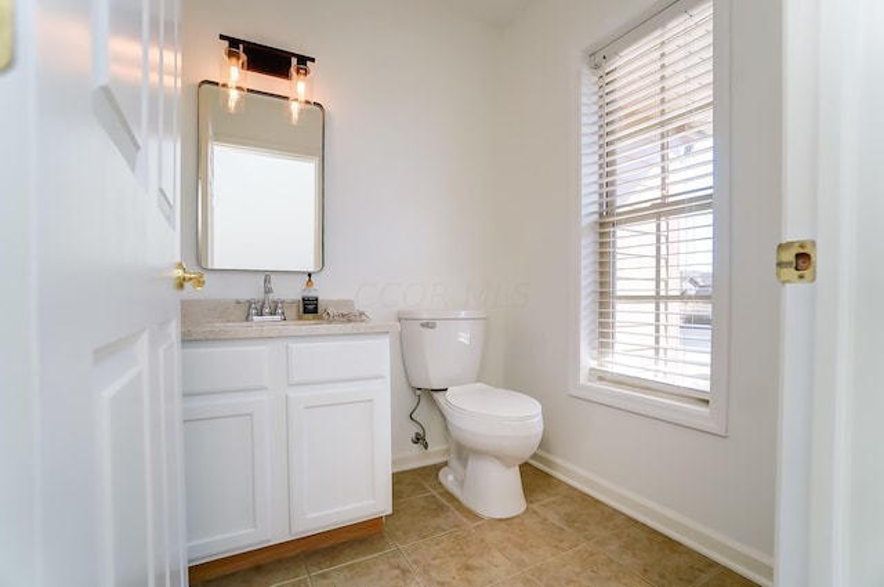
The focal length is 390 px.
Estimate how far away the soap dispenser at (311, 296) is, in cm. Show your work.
Endpoints: (310, 273), (309, 319)
Physical size ≈ 22.8 cm
Size in the image = √((310 - 309)² + (319 - 273)²) = 46 px
Distance = focal length × physical size / size in the image = 390 × 22.8 / 46 = 193.3 cm
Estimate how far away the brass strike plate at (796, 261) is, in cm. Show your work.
Endpoints: (796, 240), (796, 283)
Physical size ≈ 5.8 cm
Size in the image = 283 - 240 = 43 px
Distance = focal length × physical size / size in the image = 390 × 5.8 / 43 = 52.6 cm
